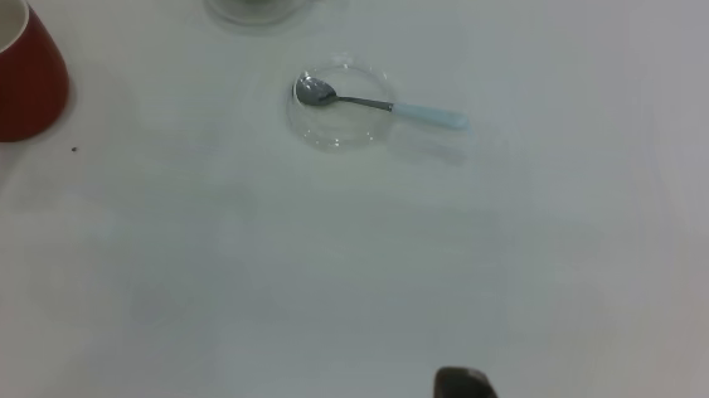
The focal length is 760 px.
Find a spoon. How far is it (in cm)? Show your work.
Location: (312, 91)
Endpoints: (296, 87), (463, 129)
Apparent size = √((463 - 296)² + (129 - 87)²) = 172 px
Physical size ≈ 13.4 cm
Depth = focal length · physical size / apparent size = 760 · 13.4 / 172 = 59.2 cm
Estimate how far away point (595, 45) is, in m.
0.619
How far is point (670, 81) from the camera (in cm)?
59.7
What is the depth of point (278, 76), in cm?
61.6
